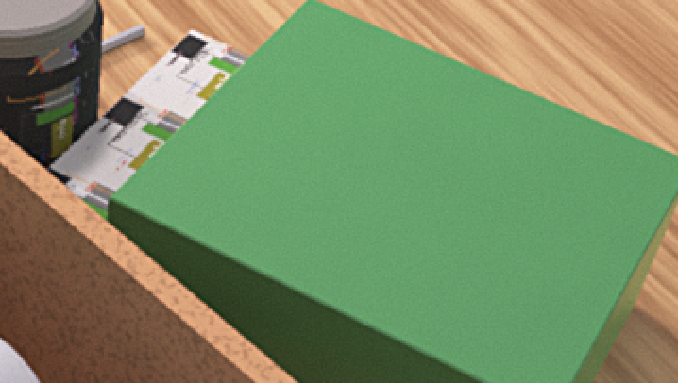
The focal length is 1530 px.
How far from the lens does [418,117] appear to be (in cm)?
65.2

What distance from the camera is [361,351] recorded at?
0.570 metres

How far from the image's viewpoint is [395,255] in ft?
1.931

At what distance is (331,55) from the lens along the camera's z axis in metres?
0.674

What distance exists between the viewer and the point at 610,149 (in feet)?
2.150
